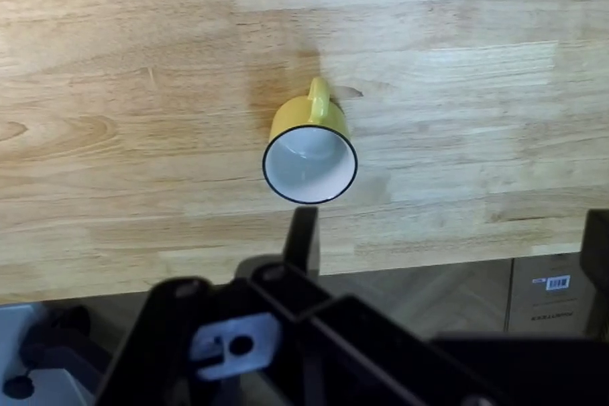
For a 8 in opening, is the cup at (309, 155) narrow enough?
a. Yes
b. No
a. Yes

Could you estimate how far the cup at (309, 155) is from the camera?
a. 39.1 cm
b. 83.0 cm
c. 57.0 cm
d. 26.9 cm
c. 57.0 cm

